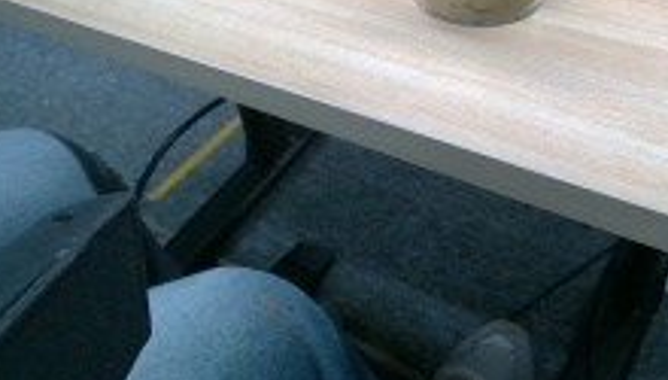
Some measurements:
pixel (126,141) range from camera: 98.3 centimetres
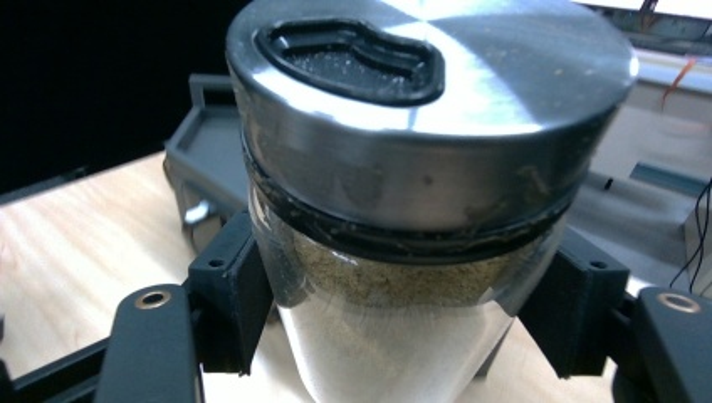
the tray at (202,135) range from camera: 42.8 centimetres
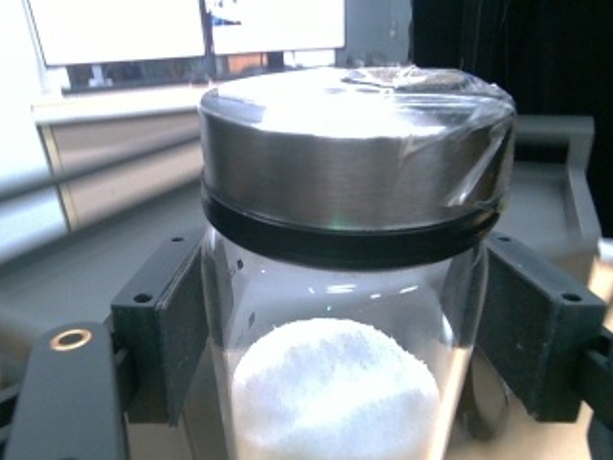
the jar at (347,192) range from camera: 6.3 centimetres
